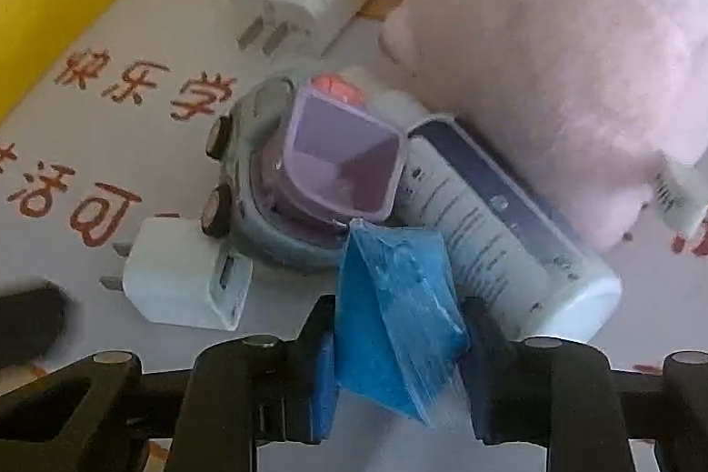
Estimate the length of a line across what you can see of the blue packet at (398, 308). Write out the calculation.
Real size ≈ 3.1 cm
Opposite edges: (386, 407), (408, 229)
Size in the image = √((408 - 386)² + (407 - 229)²) = 179 px
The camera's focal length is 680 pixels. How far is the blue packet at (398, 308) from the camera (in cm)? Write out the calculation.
Distance = focal length × real size / size in the image = 680 × 3.1 / 179 = 11.8 cm
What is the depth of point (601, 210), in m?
0.170
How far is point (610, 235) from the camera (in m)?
0.177
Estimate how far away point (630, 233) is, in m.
0.195
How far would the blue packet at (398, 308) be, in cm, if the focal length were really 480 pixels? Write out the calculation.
Distance = focal length × real size / size in the image = 480 × 3.1 / 179 = 8.3 cm
